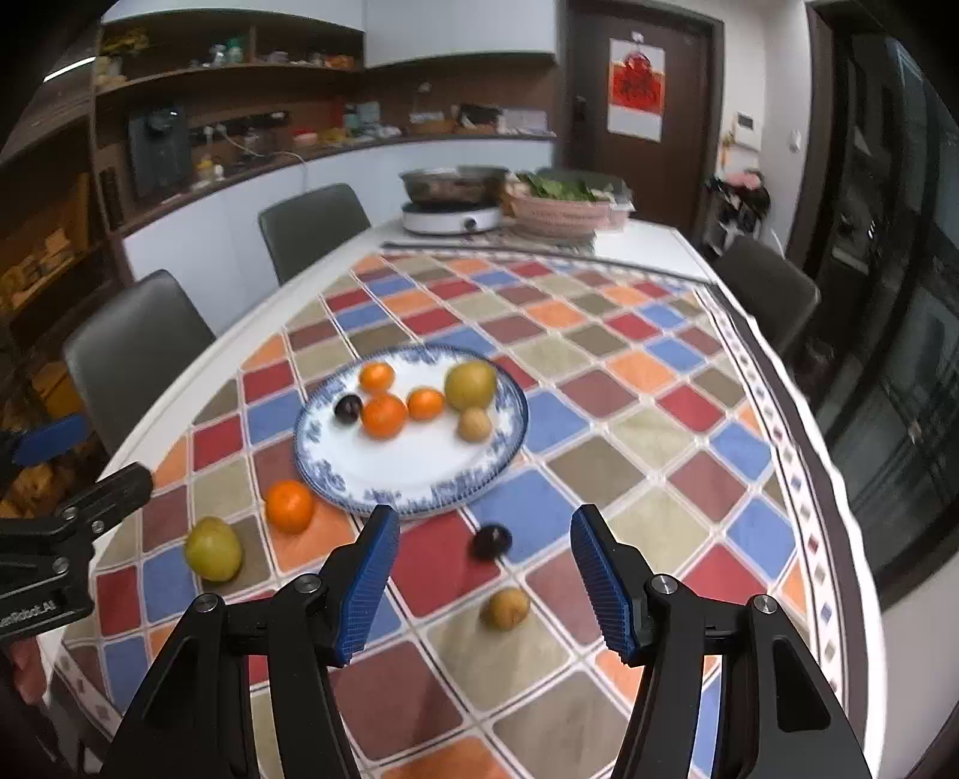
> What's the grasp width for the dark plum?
Roughly 0.028 m.
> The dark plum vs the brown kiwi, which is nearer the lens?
The brown kiwi.
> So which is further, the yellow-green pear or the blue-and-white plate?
The blue-and-white plate.
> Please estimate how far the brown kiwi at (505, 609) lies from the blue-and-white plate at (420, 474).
Roughly 0.134 m.
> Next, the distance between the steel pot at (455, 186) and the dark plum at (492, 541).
Roughly 0.717 m.
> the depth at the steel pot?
Roughly 0.672 m.
